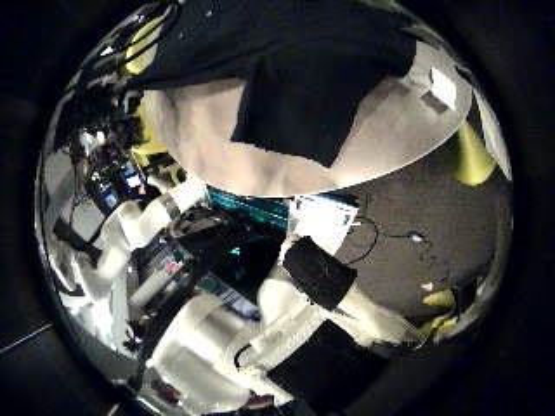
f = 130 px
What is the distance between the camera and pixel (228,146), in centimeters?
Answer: About 21.7cm from the camera.
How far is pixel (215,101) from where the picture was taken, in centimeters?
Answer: Estimated at 17.2cm.
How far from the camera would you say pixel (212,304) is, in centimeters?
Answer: I'd estimate 15.0cm.
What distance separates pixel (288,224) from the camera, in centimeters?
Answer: Pixel (288,224) sits about 32.9cm away.
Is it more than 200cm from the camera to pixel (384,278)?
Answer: Nope.
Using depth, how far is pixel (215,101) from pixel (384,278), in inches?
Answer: roughly 77.6in
